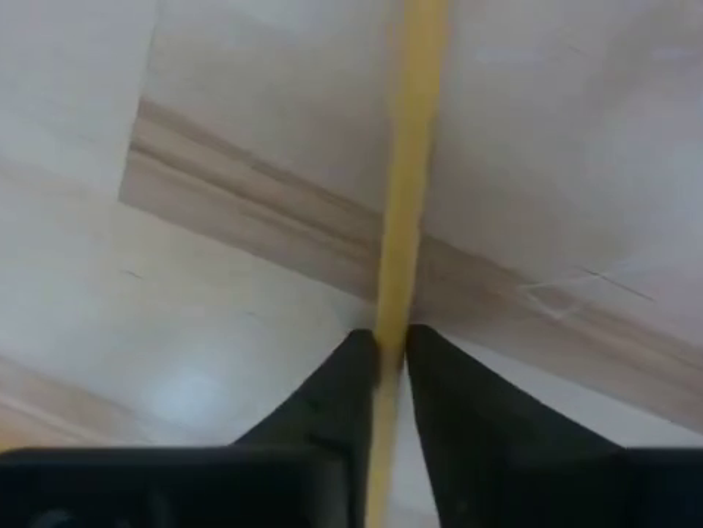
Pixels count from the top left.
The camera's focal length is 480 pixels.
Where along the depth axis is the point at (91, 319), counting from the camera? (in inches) About 4.2in.
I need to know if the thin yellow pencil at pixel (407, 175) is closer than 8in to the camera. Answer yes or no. Yes.
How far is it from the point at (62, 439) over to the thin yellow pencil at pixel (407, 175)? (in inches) About 4.4in.
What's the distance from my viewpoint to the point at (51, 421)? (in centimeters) About 12.0cm.
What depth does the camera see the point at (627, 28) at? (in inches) About 3.1in.
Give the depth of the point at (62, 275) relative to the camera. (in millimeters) About 102mm.
